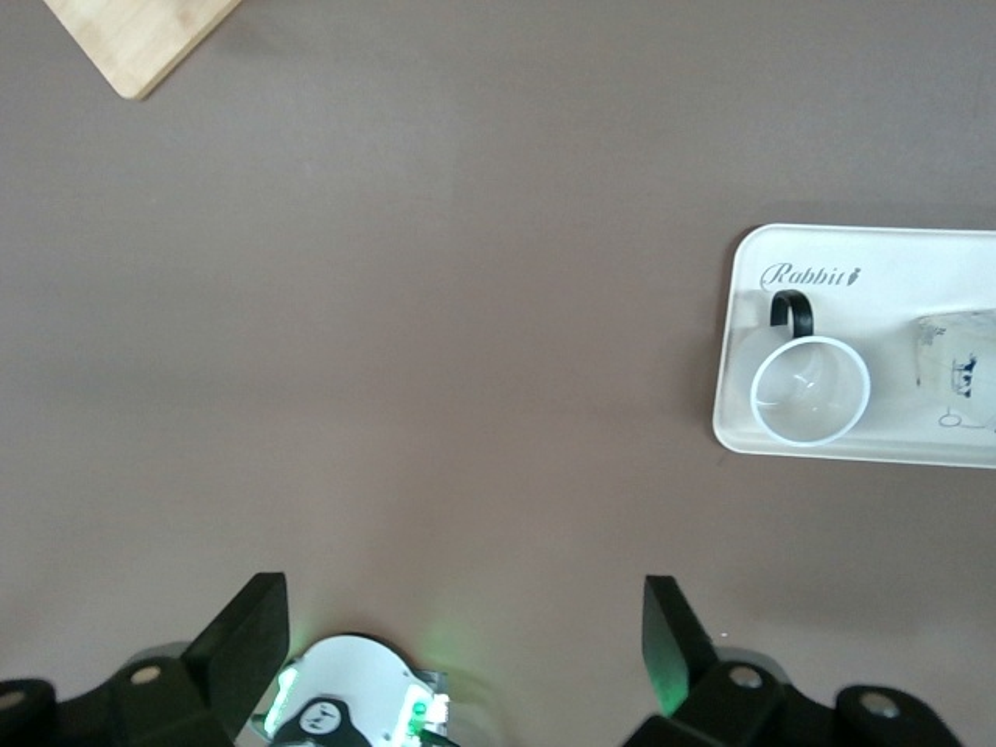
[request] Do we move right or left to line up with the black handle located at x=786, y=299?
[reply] Right, I think.
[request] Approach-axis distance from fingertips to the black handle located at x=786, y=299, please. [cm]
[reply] Roughly 35.7 cm.
